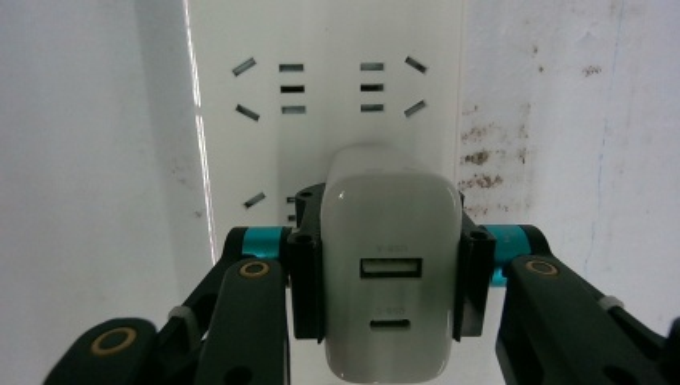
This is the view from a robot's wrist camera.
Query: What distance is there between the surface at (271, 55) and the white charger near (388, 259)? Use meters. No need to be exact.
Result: 0.07 meters
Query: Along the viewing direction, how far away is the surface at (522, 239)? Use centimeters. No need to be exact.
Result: 8 centimeters
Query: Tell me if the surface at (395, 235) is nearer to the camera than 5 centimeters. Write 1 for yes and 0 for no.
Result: 0
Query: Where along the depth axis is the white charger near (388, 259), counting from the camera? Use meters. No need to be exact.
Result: 0.08 meters
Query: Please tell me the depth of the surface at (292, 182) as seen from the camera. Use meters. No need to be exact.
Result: 0.12 meters
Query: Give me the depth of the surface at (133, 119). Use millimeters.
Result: 133 millimeters
